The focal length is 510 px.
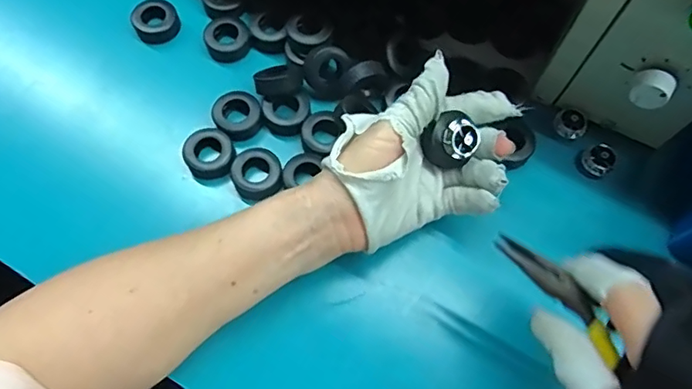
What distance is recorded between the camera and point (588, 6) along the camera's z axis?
31.9 cm

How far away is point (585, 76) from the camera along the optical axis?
1.214ft

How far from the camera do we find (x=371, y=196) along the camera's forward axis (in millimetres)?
313

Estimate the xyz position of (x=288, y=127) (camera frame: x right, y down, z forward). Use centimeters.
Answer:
(-4.4, -5.1, 39.2)

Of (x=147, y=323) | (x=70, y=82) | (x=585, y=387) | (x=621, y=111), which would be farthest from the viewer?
(x=70, y=82)

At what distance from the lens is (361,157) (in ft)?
1.012

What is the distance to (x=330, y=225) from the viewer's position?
12.46 inches

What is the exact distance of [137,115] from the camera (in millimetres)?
409

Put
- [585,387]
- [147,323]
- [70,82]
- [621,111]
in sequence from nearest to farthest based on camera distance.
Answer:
[585,387], [147,323], [621,111], [70,82]

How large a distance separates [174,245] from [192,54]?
19.0cm

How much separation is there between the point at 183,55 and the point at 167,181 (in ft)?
0.376

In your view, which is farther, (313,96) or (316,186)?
(313,96)

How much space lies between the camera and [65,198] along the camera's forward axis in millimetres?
385

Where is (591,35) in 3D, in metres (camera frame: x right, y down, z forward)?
(0.162, -0.105, 0.338)

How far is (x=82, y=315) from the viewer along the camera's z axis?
0.946 feet

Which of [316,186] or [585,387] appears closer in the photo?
[585,387]

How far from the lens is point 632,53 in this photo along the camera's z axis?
333 millimetres

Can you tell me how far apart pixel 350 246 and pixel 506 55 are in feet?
0.717

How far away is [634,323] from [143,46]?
0.404 metres

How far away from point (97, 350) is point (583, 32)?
1.180 feet

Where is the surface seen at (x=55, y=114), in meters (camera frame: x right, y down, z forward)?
(-0.234, -0.065, 0.412)

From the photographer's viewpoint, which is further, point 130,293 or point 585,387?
point 130,293
